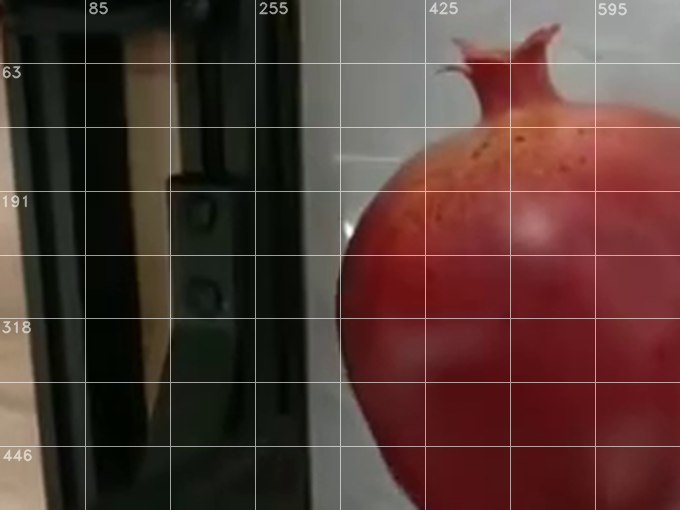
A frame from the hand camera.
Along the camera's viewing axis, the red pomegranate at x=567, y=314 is 11.8 cm out.
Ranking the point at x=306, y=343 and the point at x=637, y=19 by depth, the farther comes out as the point at x=306, y=343.
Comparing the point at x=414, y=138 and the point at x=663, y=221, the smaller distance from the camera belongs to the point at x=663, y=221.
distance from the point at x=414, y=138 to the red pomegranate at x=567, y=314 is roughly 9.5 cm
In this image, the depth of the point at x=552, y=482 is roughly 12.5 cm.
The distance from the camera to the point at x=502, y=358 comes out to 12.4 cm.
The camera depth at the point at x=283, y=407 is 21.9 cm.
